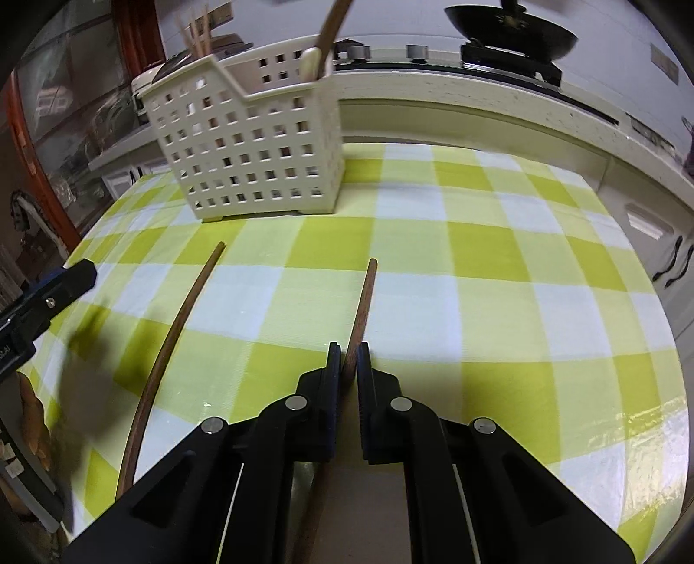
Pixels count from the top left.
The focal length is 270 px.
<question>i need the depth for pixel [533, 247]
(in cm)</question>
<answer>17.0 cm</answer>
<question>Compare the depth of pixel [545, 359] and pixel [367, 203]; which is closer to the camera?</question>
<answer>Pixel [545, 359]</answer>
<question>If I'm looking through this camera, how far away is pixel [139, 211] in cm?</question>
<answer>29.6 cm</answer>
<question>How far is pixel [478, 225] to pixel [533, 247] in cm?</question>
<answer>4.9 cm</answer>
